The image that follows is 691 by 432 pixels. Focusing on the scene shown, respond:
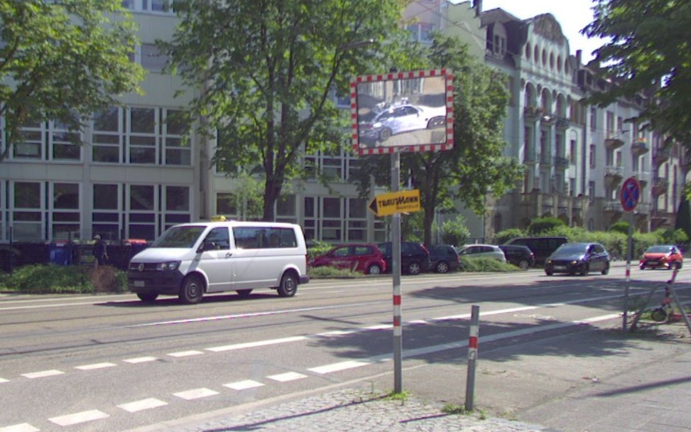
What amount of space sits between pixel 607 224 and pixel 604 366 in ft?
232

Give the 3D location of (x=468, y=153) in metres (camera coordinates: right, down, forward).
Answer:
(2.05, -1.04, 12.96)

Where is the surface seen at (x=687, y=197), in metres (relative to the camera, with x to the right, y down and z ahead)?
(6.71, -0.32, 15.95)

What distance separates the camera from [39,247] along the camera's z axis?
25.5 metres

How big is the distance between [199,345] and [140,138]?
25210mm

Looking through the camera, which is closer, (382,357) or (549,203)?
(382,357)

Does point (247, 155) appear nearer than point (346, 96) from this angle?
No

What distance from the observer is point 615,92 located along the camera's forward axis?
15.9 meters

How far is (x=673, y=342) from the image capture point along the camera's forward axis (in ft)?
41.2

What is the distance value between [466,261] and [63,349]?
114ft

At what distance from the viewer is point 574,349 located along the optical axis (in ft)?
37.4

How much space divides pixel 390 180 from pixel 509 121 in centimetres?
1986

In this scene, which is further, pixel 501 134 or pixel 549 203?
pixel 549 203

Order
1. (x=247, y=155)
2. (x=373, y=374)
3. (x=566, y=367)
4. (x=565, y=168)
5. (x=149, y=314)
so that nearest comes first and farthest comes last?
(x=373, y=374) → (x=566, y=367) → (x=149, y=314) → (x=247, y=155) → (x=565, y=168)

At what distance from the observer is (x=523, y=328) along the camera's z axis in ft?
46.5

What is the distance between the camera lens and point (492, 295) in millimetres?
23521

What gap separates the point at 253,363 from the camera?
8960mm

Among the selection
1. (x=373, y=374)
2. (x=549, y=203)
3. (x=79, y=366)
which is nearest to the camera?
(x=79, y=366)

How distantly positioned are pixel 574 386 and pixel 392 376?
6.53 feet

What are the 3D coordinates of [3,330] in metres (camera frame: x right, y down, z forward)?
(-5.86, 1.91, 11.34)

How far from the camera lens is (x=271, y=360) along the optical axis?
9256 mm

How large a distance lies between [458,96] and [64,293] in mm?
15517

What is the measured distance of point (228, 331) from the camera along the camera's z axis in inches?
477
